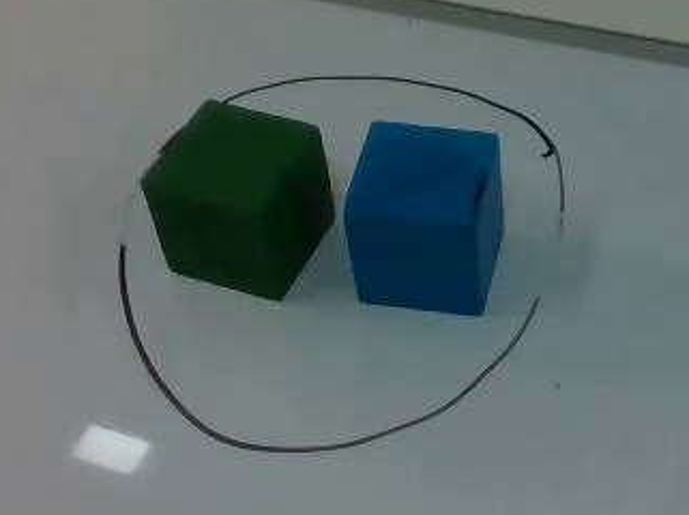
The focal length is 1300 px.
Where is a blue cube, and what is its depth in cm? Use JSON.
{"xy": [423, 202], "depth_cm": 46.0}
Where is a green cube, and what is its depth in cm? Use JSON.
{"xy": [237, 187], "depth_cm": 46.8}
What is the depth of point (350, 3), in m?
0.623
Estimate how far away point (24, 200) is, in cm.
53.9
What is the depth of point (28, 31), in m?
0.612
